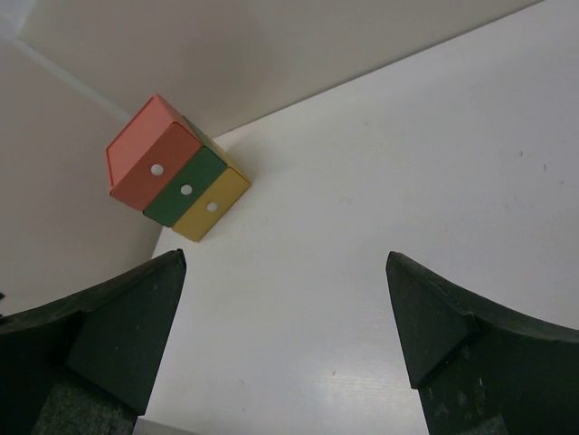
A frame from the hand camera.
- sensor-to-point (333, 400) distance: 452 mm
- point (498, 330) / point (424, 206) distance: 469 mm
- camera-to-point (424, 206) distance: 513 mm
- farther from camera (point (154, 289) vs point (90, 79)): Point (90, 79)
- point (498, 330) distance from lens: 68 mm
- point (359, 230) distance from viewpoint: 558 mm
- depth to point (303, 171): 706 mm
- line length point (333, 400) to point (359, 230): 243 mm
